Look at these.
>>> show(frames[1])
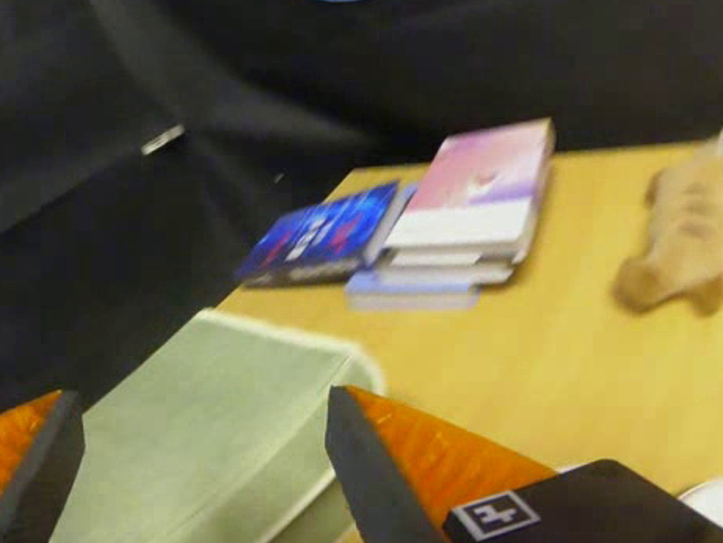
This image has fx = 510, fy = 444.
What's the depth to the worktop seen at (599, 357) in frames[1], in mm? 452 mm.
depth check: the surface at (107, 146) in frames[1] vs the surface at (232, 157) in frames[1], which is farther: The surface at (232, 157) in frames[1].
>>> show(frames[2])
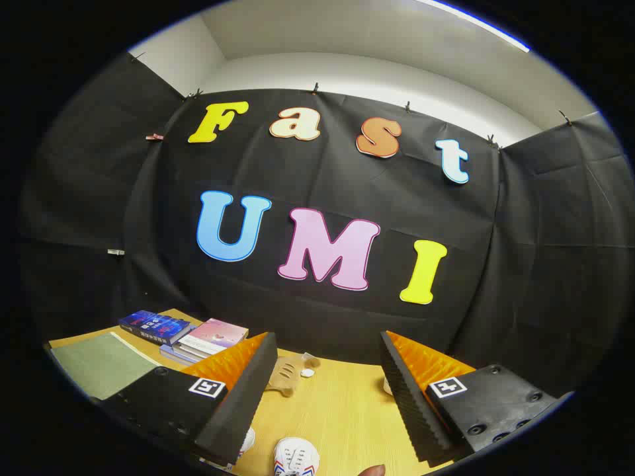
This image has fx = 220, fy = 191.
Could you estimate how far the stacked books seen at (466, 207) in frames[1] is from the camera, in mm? 584 mm.
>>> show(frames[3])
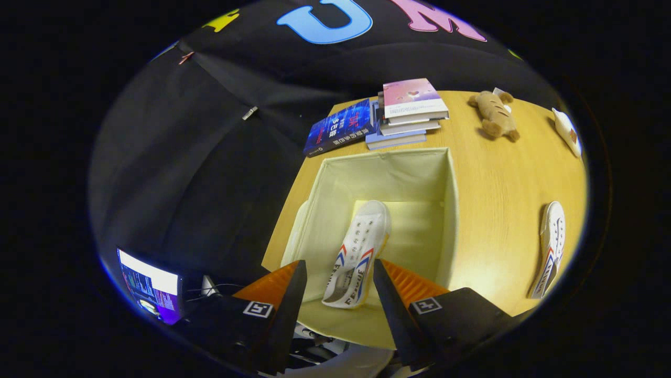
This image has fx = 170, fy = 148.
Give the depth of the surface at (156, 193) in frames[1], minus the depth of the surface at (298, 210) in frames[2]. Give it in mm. 217 mm.
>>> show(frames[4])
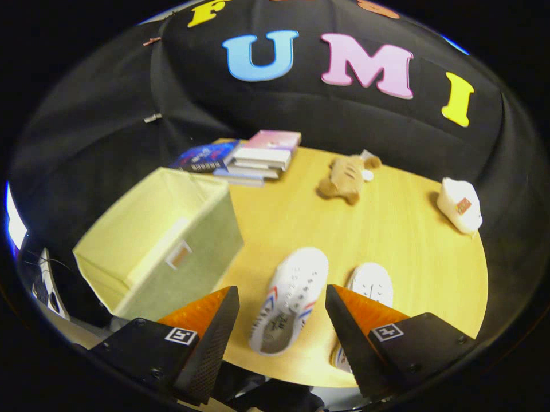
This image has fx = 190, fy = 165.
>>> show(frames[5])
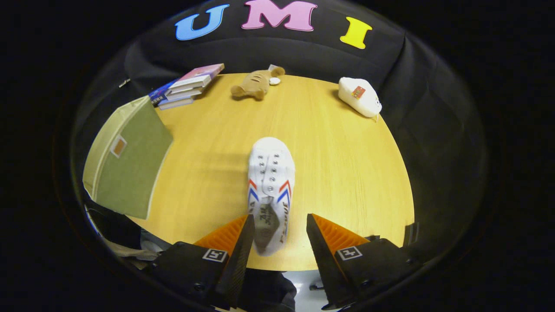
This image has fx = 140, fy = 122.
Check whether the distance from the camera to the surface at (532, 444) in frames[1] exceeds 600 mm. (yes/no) No.
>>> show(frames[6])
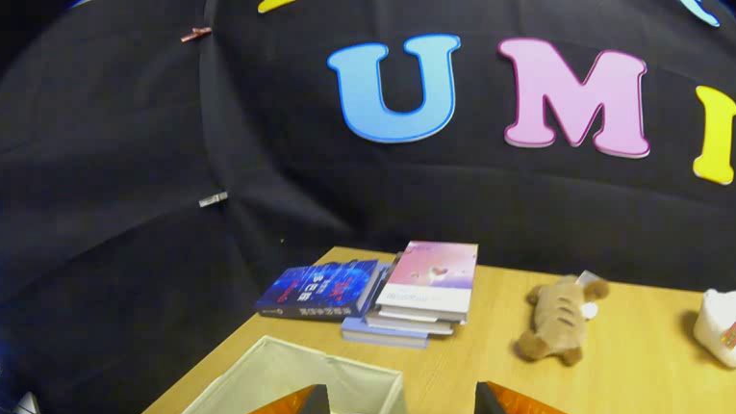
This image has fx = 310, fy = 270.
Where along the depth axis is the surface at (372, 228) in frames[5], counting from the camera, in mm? 219 mm.
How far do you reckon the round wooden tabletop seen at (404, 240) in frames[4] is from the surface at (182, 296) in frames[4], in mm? 466 mm.
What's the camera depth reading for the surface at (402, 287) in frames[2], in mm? 811 mm.
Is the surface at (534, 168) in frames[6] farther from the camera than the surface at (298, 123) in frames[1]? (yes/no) No.
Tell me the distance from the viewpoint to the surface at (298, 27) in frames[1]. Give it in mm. 842 mm.
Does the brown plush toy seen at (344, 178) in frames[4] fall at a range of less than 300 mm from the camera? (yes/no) No.
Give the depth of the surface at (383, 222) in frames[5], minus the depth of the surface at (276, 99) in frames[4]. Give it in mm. -452 mm.
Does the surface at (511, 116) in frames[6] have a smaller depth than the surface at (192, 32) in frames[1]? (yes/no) Yes.
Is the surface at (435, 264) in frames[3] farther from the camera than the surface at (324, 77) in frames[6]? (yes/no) No.
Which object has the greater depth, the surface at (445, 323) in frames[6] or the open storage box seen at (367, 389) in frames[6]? The surface at (445, 323) in frames[6].
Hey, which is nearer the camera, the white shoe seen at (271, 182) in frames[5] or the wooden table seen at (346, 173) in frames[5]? The white shoe.
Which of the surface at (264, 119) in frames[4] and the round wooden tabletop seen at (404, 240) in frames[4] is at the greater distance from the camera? The surface at (264, 119) in frames[4].
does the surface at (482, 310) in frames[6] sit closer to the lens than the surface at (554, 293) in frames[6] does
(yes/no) No.
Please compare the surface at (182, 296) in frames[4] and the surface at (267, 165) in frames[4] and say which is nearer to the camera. The surface at (182, 296) in frames[4].
